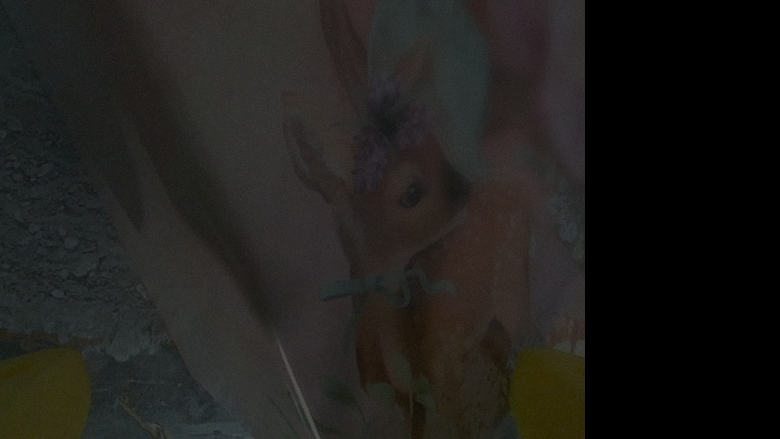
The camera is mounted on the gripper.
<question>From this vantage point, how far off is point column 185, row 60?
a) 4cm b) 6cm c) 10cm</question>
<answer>b</answer>
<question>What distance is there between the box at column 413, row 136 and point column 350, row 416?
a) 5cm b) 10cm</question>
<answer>a</answer>
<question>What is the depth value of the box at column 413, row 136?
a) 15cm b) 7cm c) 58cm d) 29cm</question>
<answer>b</answer>
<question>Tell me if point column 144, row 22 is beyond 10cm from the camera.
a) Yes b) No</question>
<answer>b</answer>
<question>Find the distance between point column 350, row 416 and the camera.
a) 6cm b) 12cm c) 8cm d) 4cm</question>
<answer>c</answer>
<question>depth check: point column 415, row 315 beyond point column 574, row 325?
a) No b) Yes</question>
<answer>a</answer>
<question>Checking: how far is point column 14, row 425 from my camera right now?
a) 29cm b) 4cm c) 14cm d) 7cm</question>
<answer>d</answer>
